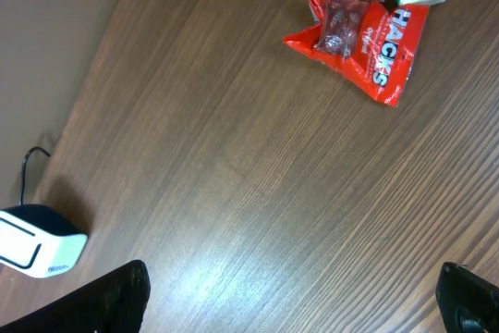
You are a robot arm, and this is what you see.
the snack packet at (x=362, y=41) forward distance from tips along the tool axis (millimetres):
310
the snack packet at (x=362, y=41) height off gripper centerline, wrist view (millimetres; positive means up):
+59
the snack packet at (x=362, y=41) lateral side relative to the gripper:
right
